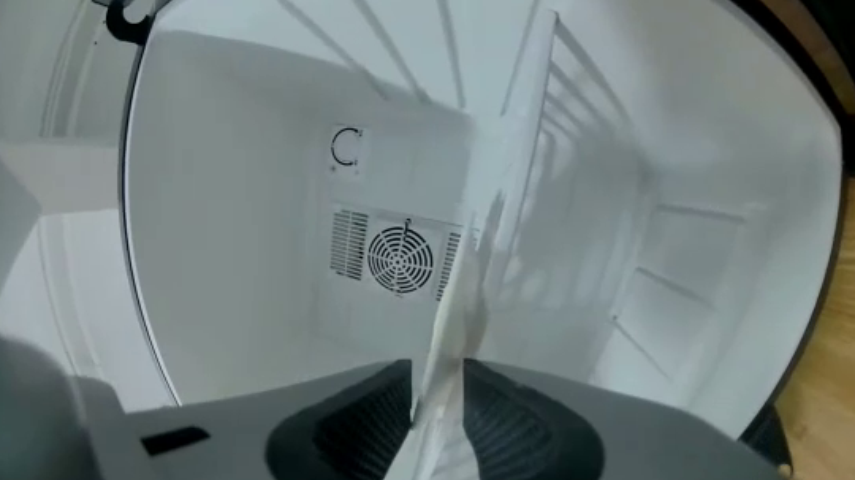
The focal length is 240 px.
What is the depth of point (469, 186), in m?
0.249
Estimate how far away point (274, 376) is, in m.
0.251
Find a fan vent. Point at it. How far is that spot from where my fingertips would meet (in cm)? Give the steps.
Where the fingertips would meet: pixel (421, 359), depth ≈ 10.7 cm
Fan vent: pixel (401, 263), depth ≈ 27.7 cm
Ahead = object depth - fingertip depth = 27.7 - 10.7 = 17.0 cm
Right of the fingertips ≈ -3.4 cm
Down from the fingertips ≈ -3.4 cm
Distance = sqrt(ahead^2 + right^2 + down^2) = sqrt(17.0^2 + (-3.4)^2 + (-3.4)^2) = 17.7 cm
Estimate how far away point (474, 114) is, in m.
0.220
